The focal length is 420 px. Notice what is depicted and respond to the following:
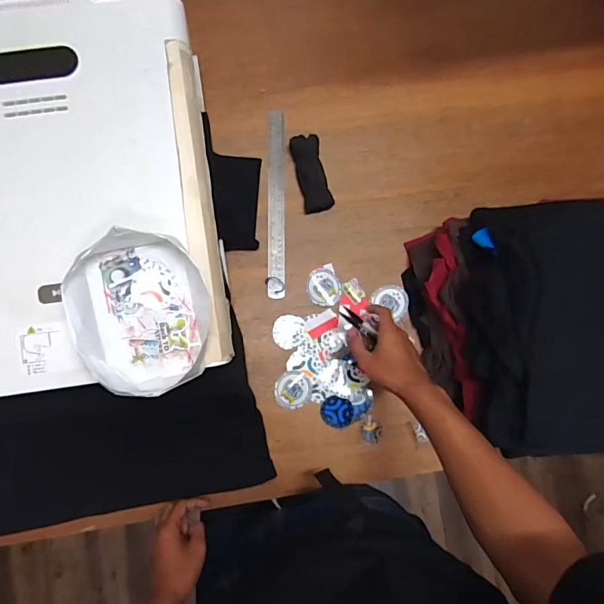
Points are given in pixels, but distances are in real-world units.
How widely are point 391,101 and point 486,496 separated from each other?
641mm

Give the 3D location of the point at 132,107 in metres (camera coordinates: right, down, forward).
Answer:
(-0.229, -0.255, 0.573)

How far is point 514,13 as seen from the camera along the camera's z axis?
861 mm

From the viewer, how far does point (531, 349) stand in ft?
1.807

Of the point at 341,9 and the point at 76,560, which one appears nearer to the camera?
the point at 341,9

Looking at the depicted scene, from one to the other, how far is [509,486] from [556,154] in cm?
63.6

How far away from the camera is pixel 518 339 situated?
562mm

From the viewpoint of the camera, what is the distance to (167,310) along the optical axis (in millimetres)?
524

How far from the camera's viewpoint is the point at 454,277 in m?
0.649

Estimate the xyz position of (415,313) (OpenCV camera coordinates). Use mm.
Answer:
(189, 25, 727)

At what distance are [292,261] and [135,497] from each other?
46.0cm

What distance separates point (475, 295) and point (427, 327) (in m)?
0.113

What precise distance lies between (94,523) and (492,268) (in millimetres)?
716

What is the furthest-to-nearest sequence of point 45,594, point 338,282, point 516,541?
point 45,594 → point 338,282 → point 516,541

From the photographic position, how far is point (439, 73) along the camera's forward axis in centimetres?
77.3

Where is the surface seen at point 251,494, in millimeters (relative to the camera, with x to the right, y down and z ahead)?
(-83, 318, 653)

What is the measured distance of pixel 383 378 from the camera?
57.2cm

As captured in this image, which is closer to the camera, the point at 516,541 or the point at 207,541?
the point at 516,541

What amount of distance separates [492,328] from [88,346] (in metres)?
0.522

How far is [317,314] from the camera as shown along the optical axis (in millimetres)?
719

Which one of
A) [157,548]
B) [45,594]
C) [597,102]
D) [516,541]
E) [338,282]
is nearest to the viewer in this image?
[516,541]

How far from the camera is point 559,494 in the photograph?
58.36 inches

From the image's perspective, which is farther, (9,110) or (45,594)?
(45,594)
